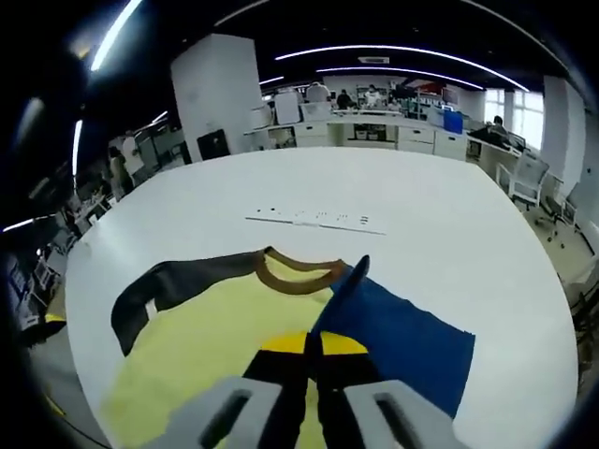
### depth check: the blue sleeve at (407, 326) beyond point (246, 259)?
Nope.

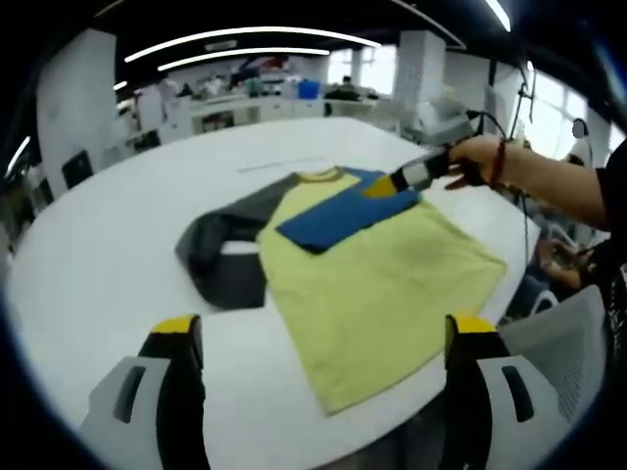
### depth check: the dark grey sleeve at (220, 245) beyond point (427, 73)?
Nope.

